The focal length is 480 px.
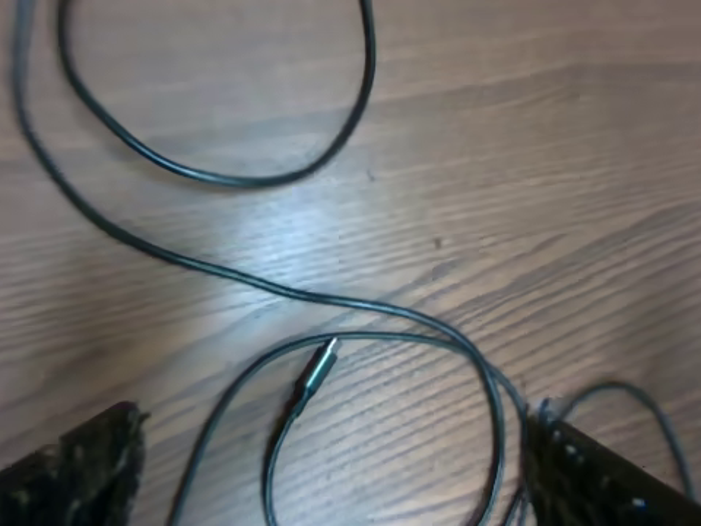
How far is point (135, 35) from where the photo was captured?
0.225 metres

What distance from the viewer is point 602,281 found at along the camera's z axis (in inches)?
11.54

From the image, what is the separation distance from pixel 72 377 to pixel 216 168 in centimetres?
11.7

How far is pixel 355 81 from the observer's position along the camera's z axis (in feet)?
0.836

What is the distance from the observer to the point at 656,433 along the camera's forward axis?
29.9 cm

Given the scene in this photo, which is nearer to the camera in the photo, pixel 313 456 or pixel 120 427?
pixel 120 427

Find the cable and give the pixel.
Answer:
[224,177]

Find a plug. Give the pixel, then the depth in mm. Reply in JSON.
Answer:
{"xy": [317, 366], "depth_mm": 239}

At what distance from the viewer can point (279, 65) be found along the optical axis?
24.4cm

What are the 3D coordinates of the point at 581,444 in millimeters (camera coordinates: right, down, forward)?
(37, 29, 77)

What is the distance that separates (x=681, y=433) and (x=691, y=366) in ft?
0.142

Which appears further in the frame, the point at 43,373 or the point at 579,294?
the point at 579,294

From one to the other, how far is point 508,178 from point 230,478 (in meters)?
0.221

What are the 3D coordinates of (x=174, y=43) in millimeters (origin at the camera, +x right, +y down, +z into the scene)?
(-87, -108, 230)

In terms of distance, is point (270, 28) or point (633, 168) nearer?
point (270, 28)

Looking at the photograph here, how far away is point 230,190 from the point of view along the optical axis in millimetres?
234

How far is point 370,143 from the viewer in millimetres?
255

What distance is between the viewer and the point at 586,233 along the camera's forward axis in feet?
0.956

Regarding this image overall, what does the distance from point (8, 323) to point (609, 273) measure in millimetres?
325
